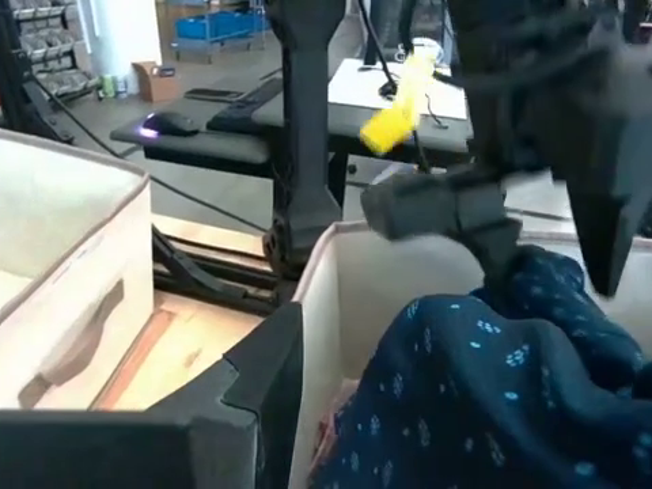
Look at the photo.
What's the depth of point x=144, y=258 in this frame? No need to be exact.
About 48 centimetres.
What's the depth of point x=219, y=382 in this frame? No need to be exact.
About 7 centimetres.
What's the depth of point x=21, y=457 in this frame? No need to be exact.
About 3 centimetres.
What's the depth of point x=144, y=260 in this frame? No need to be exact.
About 48 centimetres.
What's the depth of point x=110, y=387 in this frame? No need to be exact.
About 46 centimetres.
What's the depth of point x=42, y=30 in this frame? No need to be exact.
About 329 centimetres.
